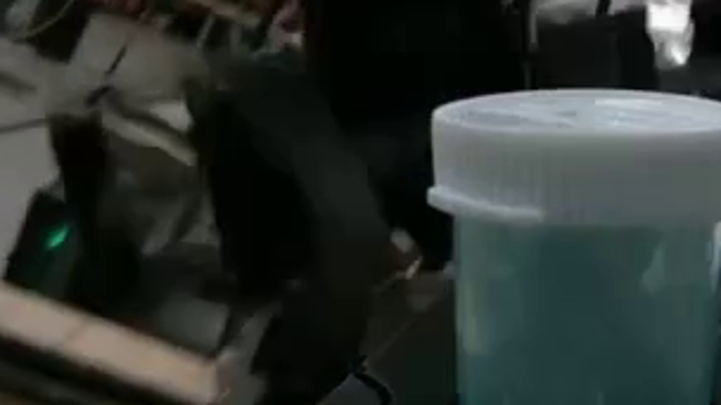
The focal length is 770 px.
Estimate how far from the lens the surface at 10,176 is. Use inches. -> around 141.4 in
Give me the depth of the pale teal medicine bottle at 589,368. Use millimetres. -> around 68 mm
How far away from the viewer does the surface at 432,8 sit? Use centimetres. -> around 21.8 cm
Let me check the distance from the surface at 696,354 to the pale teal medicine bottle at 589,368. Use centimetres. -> around 1.1 cm
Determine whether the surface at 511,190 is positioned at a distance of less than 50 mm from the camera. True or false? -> false
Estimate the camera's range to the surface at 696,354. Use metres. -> around 0.068 m
